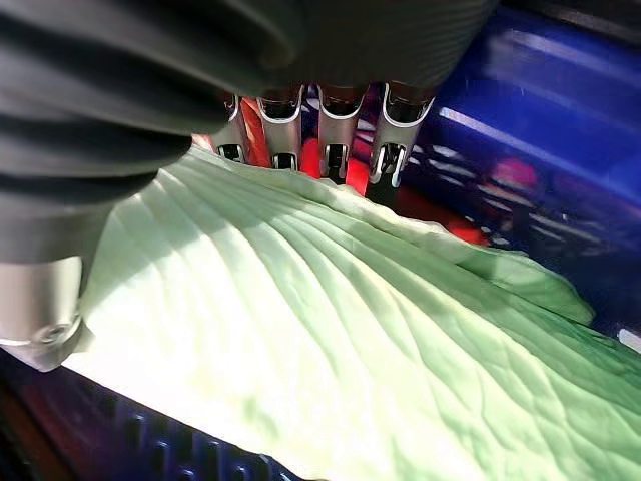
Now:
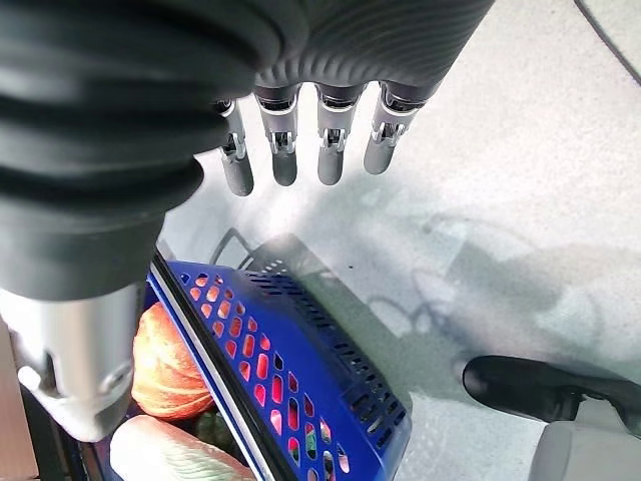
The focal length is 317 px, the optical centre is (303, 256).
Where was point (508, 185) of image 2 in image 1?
out of view
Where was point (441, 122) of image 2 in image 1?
out of view
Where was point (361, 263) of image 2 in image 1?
hidden
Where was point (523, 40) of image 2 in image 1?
out of view
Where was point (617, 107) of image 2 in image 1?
out of view
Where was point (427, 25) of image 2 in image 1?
on the gripper
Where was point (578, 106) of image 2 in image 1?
out of view
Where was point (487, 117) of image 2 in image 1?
out of view
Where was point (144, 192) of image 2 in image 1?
on the gripper
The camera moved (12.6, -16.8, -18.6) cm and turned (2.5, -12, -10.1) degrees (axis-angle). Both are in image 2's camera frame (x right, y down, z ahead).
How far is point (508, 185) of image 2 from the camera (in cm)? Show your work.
In image 1: out of view, so can't triangulate
Depth ≈ 49.2 cm
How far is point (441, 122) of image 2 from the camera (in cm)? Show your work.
In image 1: out of view, so can't triangulate
Depth ≈ 54.8 cm
